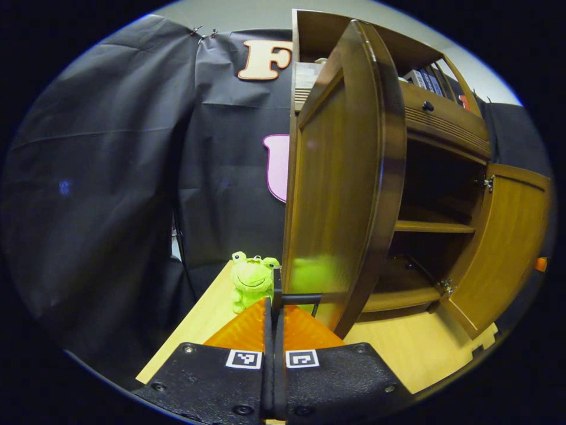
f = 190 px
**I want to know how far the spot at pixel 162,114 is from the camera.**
15.6 in

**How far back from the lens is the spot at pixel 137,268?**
16.1 in

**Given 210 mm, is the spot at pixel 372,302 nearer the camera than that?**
no

